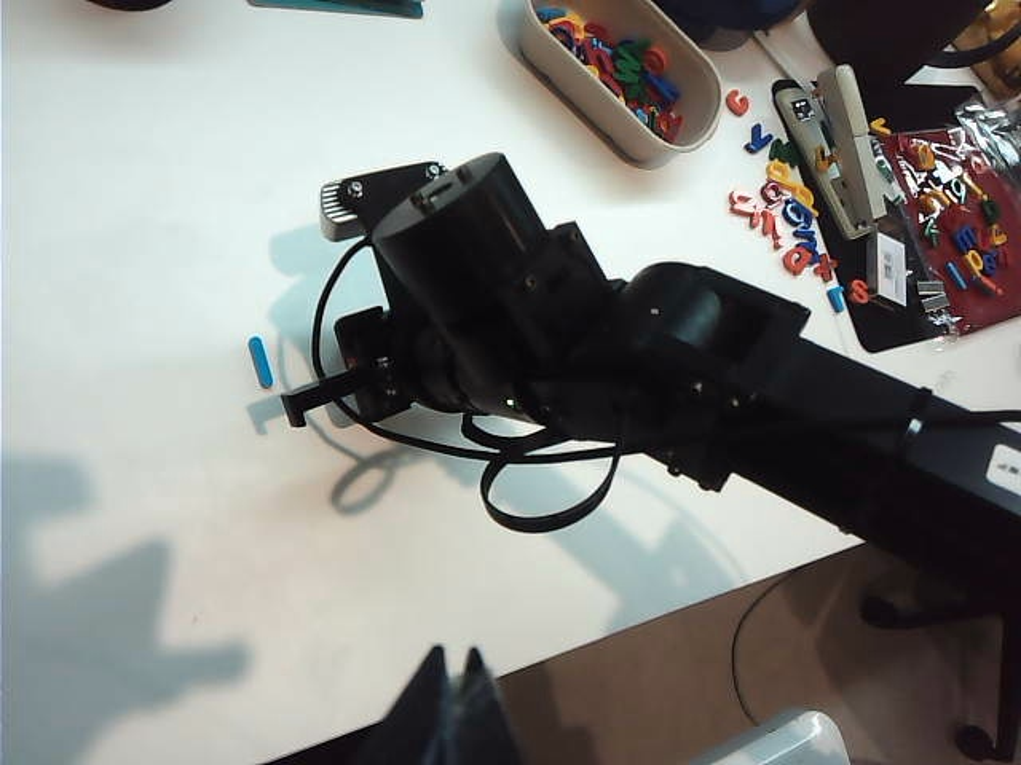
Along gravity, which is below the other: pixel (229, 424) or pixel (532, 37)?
pixel (229, 424)
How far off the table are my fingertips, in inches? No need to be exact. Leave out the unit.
14
